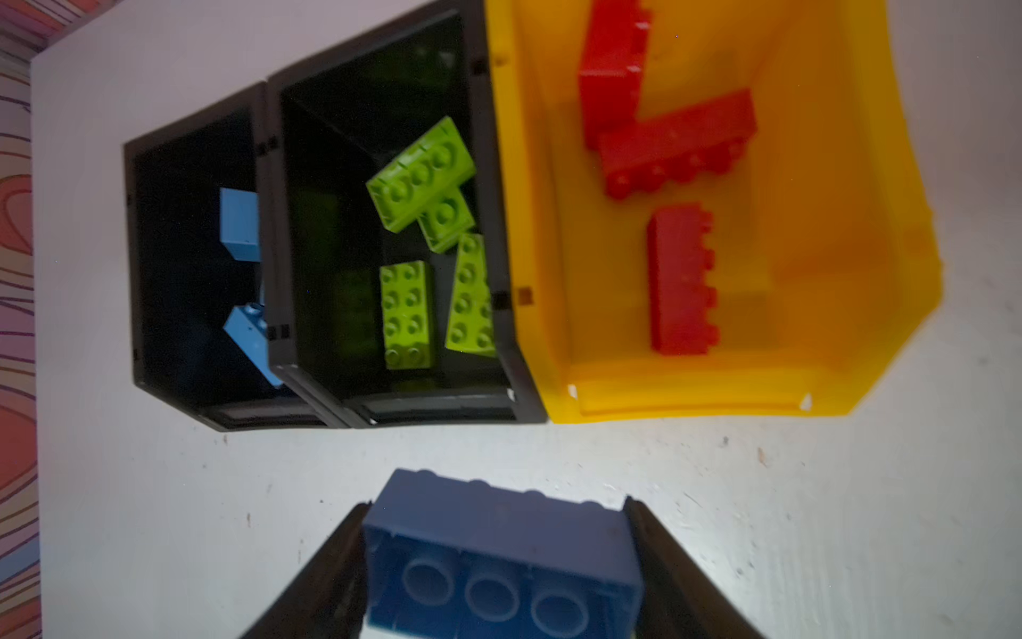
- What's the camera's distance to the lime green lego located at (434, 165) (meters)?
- 0.211 m.
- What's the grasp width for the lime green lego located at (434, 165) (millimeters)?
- 36 mm.
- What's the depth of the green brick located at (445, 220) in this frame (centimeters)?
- 22.3 cm.
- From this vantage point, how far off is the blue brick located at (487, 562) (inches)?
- 3.1 in.
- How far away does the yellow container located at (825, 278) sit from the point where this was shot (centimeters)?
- 13.2 cm.
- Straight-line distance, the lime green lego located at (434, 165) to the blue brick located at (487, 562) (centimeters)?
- 19.1 cm.
